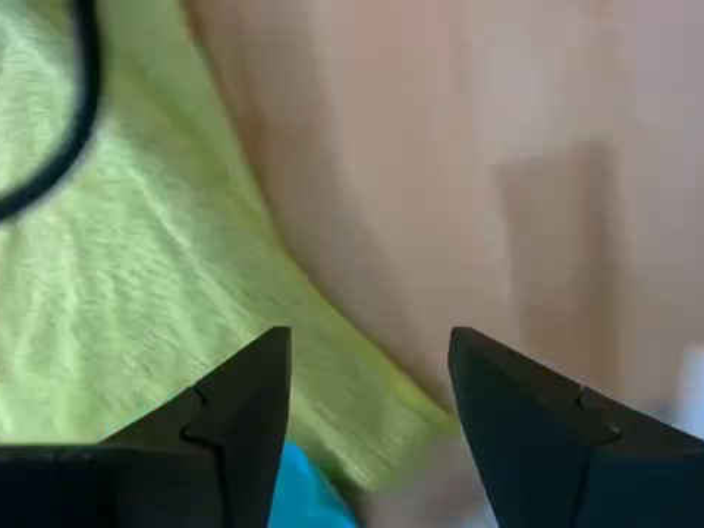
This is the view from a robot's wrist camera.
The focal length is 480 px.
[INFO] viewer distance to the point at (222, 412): 2.5 in
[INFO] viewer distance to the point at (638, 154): 5.0 in
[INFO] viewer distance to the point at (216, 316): 7.5 in
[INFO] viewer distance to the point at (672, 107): 4.9 in
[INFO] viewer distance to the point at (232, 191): 7.4 in
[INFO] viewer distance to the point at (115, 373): 8.6 in
